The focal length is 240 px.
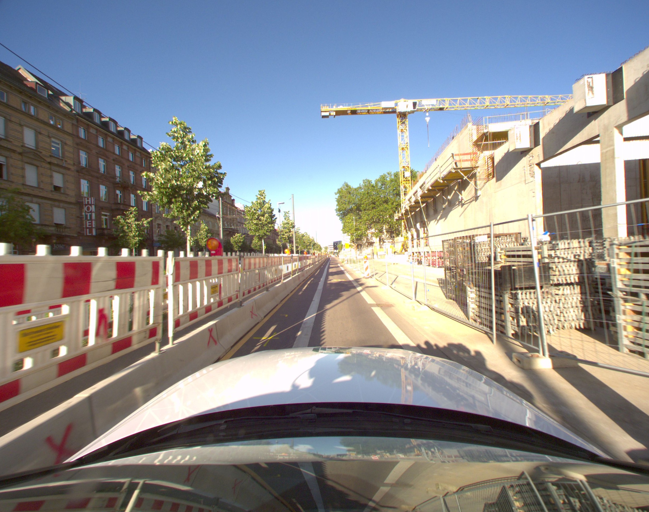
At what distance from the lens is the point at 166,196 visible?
25.4 ft

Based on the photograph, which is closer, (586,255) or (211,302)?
(211,302)

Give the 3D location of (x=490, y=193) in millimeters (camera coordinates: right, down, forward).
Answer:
(10749, -4007, 16179)

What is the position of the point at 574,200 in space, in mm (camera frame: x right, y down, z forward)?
(15597, -3400, 15422)

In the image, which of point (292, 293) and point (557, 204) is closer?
point (292, 293)

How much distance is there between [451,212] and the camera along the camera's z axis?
75.0 feet

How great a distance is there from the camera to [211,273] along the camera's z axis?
12.5 feet

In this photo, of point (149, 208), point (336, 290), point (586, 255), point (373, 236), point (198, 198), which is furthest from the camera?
point (373, 236)

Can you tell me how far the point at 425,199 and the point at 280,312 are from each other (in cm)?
2477

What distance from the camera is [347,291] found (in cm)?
1026

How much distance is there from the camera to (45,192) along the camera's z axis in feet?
83.8

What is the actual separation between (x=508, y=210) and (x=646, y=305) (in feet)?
44.2

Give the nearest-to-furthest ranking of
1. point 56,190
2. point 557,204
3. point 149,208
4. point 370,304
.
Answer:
point 370,304
point 557,204
point 56,190
point 149,208

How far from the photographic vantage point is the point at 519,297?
162 inches

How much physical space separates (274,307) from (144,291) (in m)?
4.88

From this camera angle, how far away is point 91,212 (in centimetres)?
2855

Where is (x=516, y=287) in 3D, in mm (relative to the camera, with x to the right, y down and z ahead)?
(3579, 623, 4623)

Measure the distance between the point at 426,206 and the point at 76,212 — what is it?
41.9 meters

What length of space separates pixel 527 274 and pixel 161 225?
5066 cm

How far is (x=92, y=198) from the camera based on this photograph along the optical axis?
30.5 meters

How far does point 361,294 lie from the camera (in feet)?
31.1

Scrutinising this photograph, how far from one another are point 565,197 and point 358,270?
1544cm

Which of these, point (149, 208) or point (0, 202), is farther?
point (149, 208)
